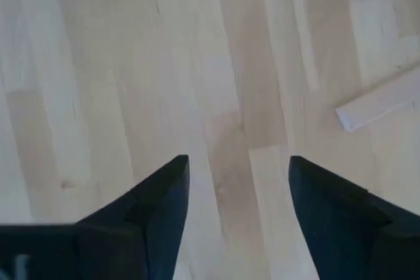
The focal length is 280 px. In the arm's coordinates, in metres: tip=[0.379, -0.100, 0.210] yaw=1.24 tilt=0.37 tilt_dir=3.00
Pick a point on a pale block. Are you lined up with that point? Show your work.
Pale block: pixel (394, 94)
Spot straight below the gripper: (235, 142)
Gap right in the image ≈ 0.179 m
Gap up in the image ≈ 0.057 m
Image right, in the arm's axes = (cos(yaw), sin(yaw)) = (cos(1.24), sin(1.24)) = (0.325, 0.946)
Image up, in the arm's axes = (-sin(yaw), cos(yaw)) = (-0.946, 0.325)
Move = gap right · image right + gap up · image up = 0.179 · (0.325, 0.946) + 0.057 · (-0.946, 0.325) = (0.004, 0.188) m
Target = tip + move = (0.379, -0.100) + (0.004, 0.188) = (0.383, 0.088) m
Length of the move = √(0.004² + 0.188²) = 0.188 m
Lined up (within 0.02 m)? 0.188 ≥ 0.02, so no
